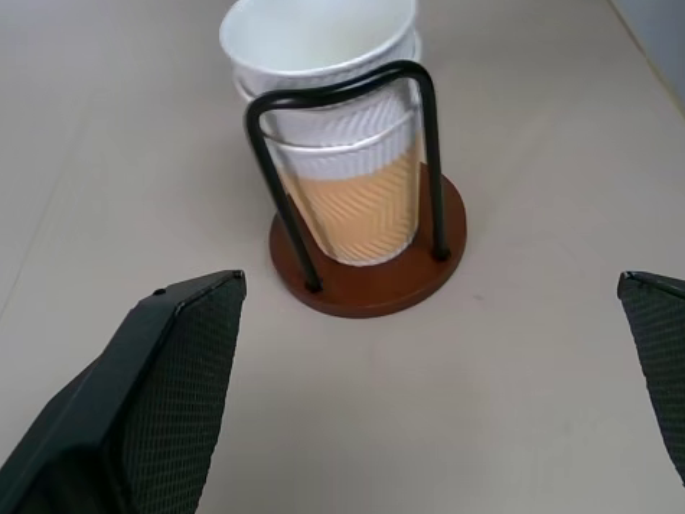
Looking through the camera, pixel x=374, y=334 is about 10.7 in away.
Pixel x=320, y=306 sits 10.8 in from the camera.
The distance between the lens and pixel x=423, y=282 is 10.6 in.
From the viewpoint of this photo, pixel x=88, y=221 is 13.8 in away.
Pixel x=514, y=402 is at a depth of 9.5 in.
As the crow flies, pixel x=336, y=159 to pixel x=514, y=402 is 5.0 in.
The distance between the lens and pixel x=336, y=159 is 8.3 in.
